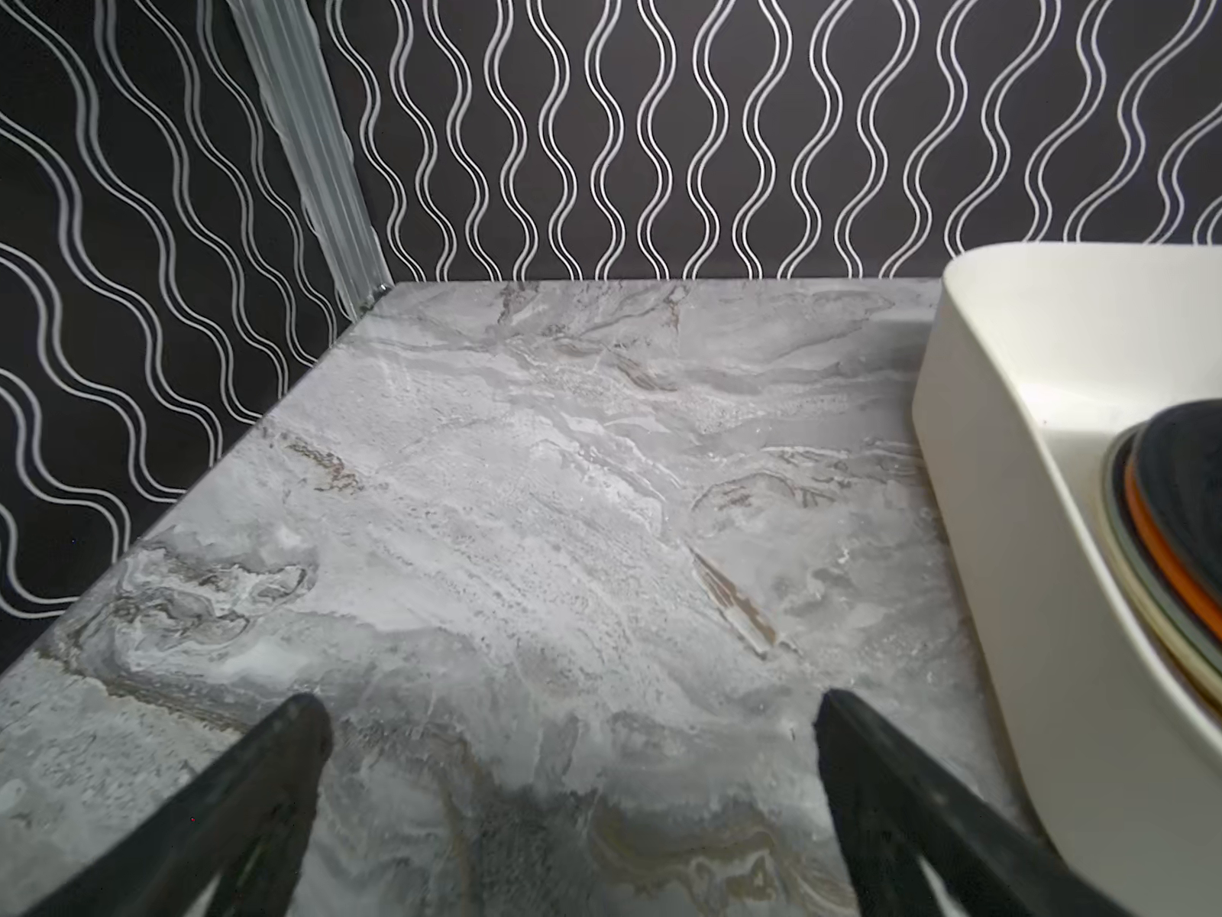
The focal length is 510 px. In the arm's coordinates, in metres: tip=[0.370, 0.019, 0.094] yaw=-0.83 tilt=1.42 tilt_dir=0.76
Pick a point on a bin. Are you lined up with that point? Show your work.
Bin: pixel (1003, 445)
Where the gripper would land if it went straight down: (601, 890)
Gap right in the picture: about 0.137 m
Gap up in the picture: about 0.082 m
Picture right, in the arm's axes = (cos(yaw), sin(yaw)) = (cos(-0.83), sin(-0.83)) = (0.675, -0.738)
Picture up, in the arm's axes = (-sin(yaw), cos(yaw)) = (0.738, 0.675)
Move = gap right * picture right + gap up * picture up = 0.137 * (0.675, -0.738) + 0.082 * (0.738, 0.675) = (0.153, -0.046) m
Target = tip + move = (0.370, 0.019) + (0.153, -0.046) = (0.523, -0.027) m
Length of the move = sqrt(0.153^2 + (-0.046)^2) = 0.160 m
Lined up (within 0.02 m)? 0.160 >= 0.02, so no
